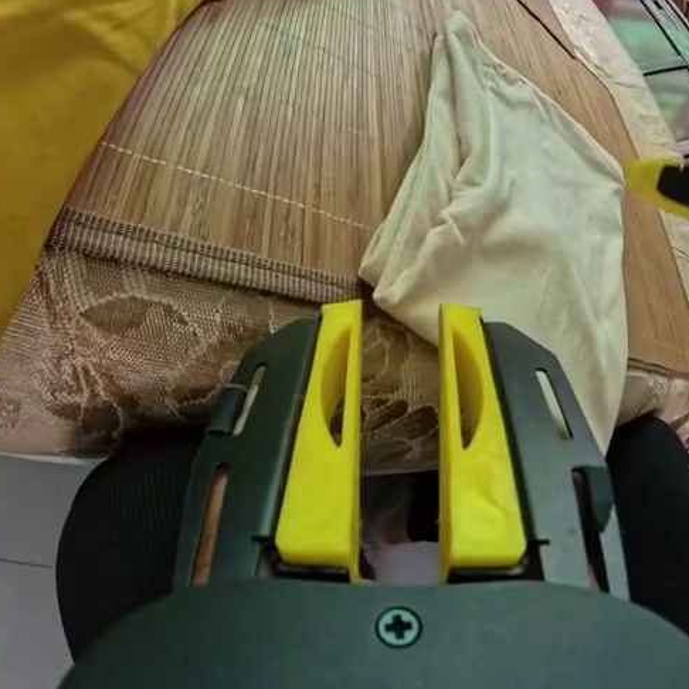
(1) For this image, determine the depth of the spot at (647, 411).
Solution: About 0.612 metres.
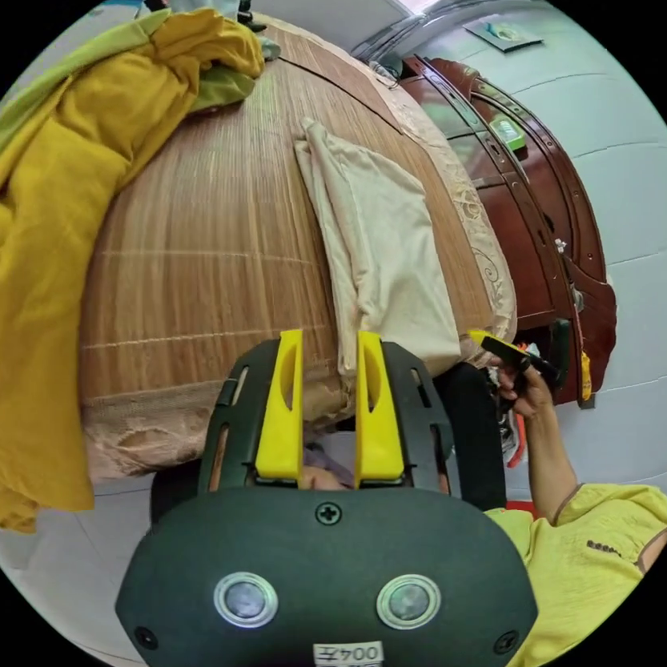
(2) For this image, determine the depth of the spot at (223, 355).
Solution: About 0.226 metres.
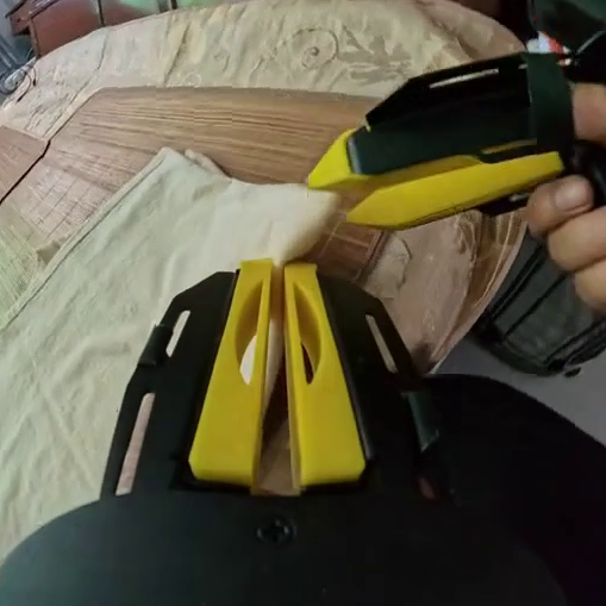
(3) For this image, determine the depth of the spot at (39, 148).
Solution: About 0.757 metres.
